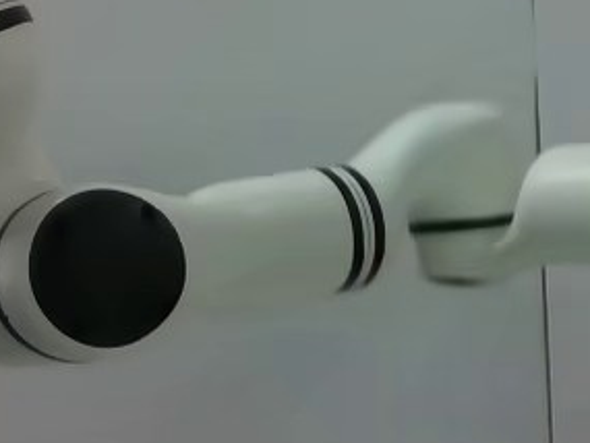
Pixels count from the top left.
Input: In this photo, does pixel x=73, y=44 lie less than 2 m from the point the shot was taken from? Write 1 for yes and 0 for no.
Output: 1
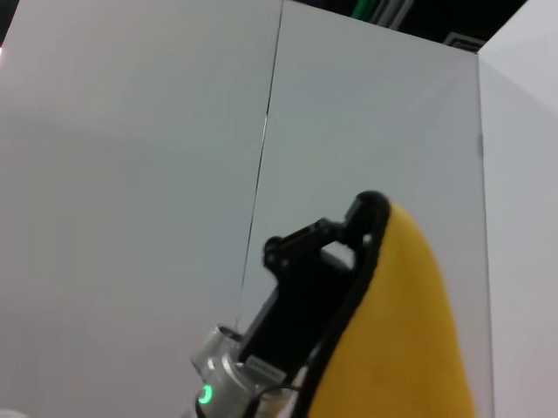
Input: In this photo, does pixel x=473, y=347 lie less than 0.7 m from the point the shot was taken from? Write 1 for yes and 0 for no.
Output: 0
